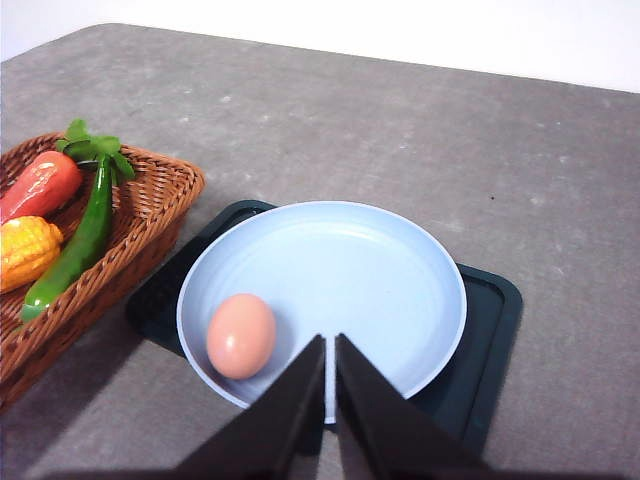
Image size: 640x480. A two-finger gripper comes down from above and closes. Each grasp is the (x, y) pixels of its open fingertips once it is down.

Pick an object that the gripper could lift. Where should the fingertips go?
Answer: [[171, 317], [291, 322]]

